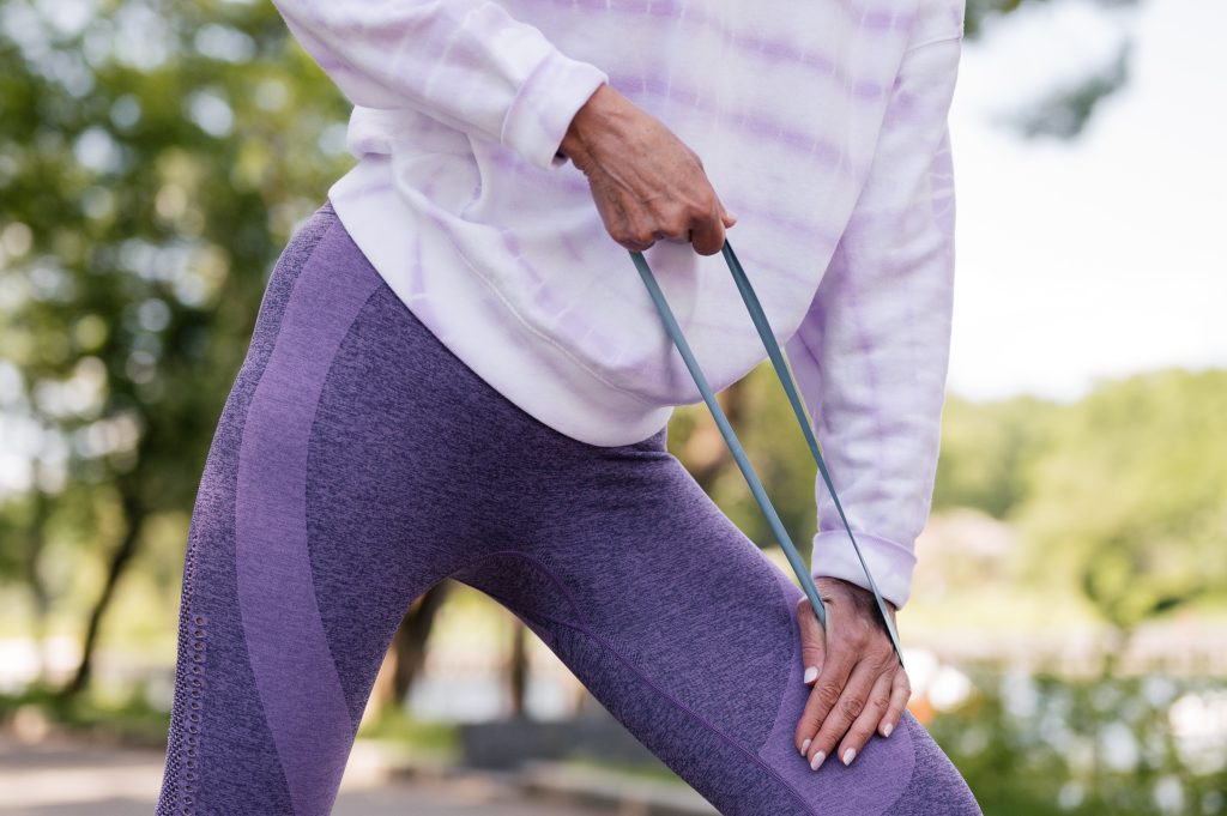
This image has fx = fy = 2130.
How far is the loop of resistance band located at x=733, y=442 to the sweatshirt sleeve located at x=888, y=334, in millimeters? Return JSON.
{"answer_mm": 175}
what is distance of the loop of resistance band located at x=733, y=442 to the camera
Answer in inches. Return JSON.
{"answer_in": 57.0}
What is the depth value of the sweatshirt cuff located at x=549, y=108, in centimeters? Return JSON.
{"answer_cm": 133.8}
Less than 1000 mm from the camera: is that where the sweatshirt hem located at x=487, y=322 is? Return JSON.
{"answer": false}
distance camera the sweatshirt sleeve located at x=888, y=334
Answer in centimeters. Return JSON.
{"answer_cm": 154.9}
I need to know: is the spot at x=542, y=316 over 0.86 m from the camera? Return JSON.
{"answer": true}
